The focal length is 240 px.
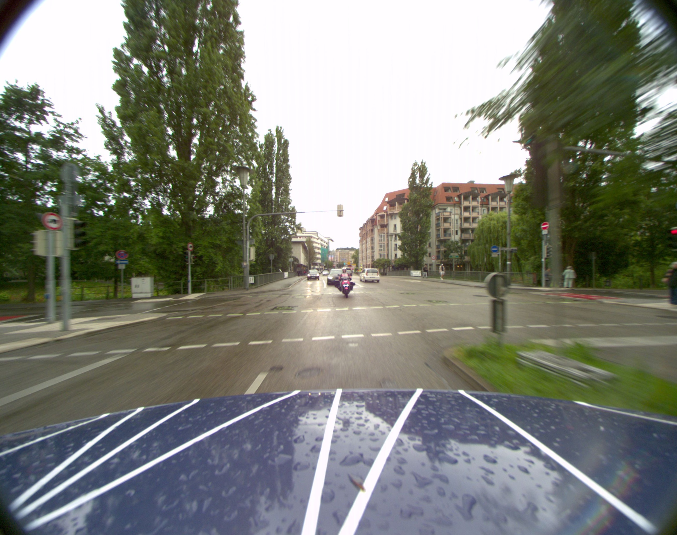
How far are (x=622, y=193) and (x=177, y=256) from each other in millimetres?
20110

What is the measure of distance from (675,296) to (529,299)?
468cm

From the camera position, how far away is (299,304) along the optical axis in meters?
11.6

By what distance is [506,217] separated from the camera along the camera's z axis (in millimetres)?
48963

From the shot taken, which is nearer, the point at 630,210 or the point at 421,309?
the point at 630,210

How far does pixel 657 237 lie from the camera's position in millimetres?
19684

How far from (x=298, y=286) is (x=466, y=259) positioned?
170 ft

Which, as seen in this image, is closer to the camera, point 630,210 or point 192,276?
point 630,210

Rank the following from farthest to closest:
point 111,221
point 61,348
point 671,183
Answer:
point 111,221
point 61,348
point 671,183

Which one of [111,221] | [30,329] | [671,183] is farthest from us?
[111,221]

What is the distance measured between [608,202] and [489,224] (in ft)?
182

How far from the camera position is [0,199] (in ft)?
55.1

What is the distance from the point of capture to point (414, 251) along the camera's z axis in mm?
50749

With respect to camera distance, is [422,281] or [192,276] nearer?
[192,276]

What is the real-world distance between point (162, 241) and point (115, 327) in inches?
385

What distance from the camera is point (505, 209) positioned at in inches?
2448

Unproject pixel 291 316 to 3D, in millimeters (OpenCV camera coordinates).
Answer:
(-1789, 1717, 8858)

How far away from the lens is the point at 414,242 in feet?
167

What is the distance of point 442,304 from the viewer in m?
11.2

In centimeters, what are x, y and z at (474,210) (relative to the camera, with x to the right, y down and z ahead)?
(3520, -1547, 6199)

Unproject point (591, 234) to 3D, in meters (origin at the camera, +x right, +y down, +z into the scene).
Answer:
(19.36, -2.69, 18.28)

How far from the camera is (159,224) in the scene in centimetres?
1535

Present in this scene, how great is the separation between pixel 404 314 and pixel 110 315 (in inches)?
494
